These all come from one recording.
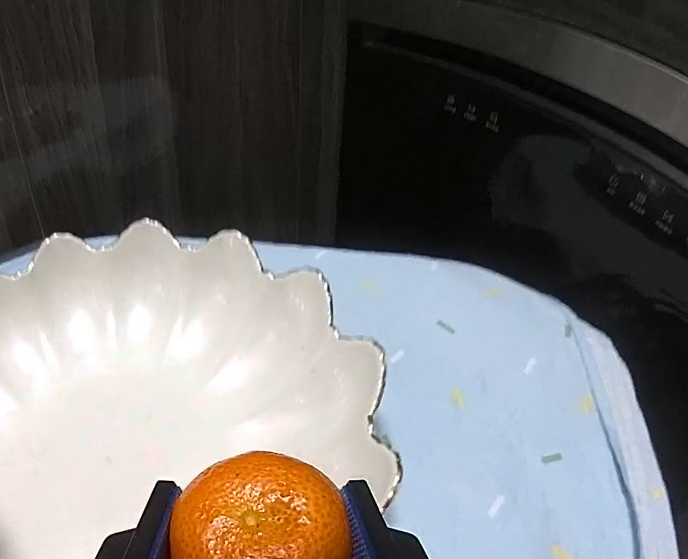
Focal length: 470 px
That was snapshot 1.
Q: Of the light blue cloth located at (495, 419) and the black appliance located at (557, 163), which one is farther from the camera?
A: black appliance
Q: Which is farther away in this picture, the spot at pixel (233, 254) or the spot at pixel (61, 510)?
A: spot at pixel (233, 254)
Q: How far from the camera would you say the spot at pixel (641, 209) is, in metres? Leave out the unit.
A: 0.331
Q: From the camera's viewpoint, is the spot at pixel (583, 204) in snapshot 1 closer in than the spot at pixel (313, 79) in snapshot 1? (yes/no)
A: Yes
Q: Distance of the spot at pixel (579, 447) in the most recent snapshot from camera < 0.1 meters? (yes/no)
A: No
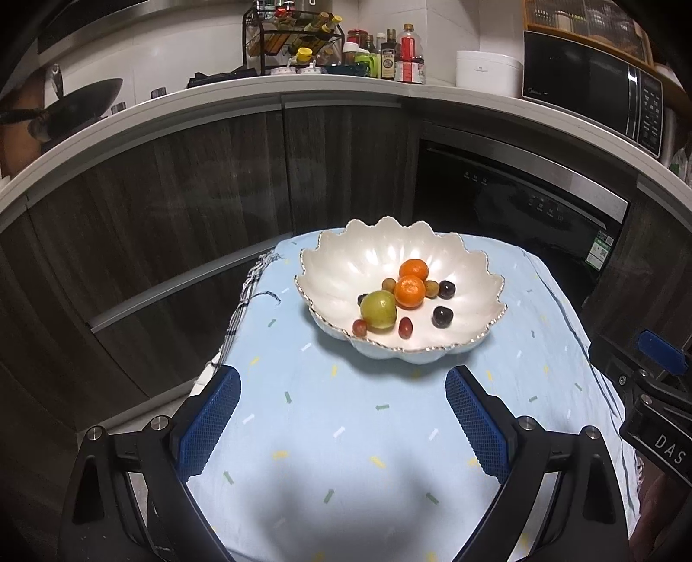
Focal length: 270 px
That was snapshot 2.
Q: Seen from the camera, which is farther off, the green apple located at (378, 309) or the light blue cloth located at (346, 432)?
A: green apple
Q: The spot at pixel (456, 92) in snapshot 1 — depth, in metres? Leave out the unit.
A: 0.451
